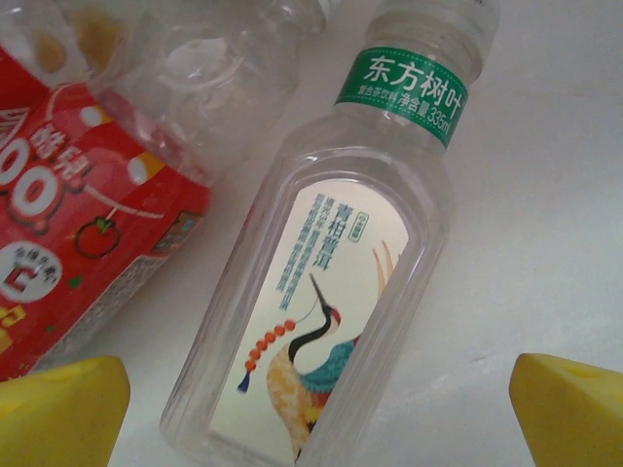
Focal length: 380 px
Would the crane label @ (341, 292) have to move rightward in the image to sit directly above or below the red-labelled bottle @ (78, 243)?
no
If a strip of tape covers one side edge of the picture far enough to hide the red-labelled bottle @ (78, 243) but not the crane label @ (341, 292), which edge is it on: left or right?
left
